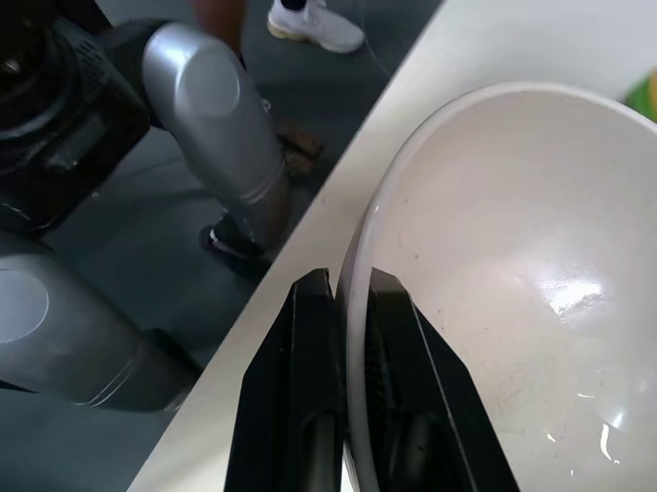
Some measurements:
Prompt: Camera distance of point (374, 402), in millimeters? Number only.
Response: 68

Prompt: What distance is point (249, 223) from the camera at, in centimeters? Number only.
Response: 53.2

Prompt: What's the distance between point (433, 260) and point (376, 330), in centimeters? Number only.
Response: 6.8

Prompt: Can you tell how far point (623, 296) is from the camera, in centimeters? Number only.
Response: 13.9

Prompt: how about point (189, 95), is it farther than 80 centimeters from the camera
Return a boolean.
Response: False

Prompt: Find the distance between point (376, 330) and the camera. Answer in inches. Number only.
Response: 2.8

